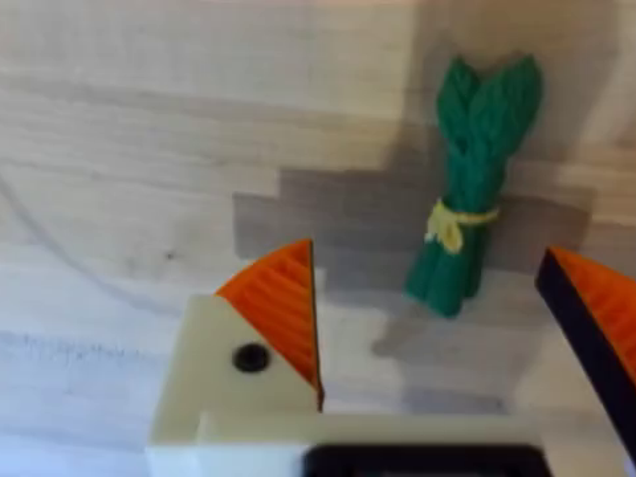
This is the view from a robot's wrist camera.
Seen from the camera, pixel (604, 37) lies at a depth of 167 mm.
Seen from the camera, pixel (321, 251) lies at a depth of 219 mm.
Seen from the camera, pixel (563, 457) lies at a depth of 273 mm.
